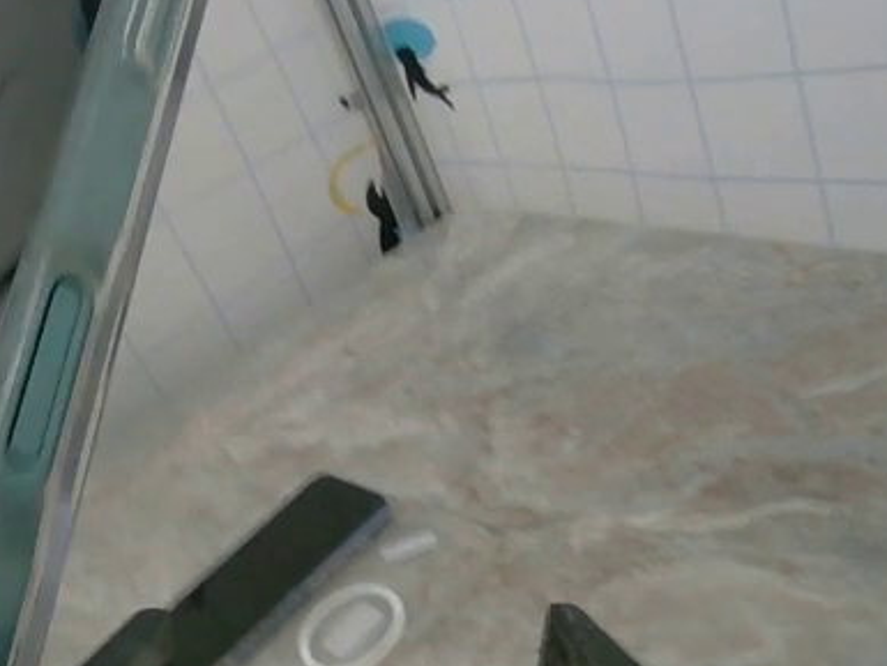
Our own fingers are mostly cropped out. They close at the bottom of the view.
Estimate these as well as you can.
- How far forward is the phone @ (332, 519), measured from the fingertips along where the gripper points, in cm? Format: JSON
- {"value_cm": 33.4}
